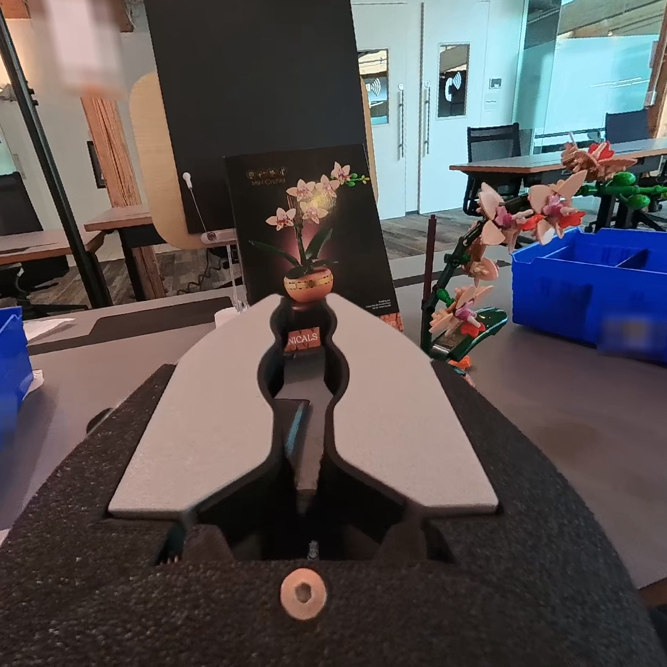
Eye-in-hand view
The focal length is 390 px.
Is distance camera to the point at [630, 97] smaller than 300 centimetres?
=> no
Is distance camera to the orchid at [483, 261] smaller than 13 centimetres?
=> no
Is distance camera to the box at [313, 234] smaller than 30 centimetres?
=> no
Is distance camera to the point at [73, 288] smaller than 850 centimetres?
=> yes
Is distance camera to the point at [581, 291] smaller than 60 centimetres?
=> yes
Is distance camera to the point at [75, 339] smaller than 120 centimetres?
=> yes
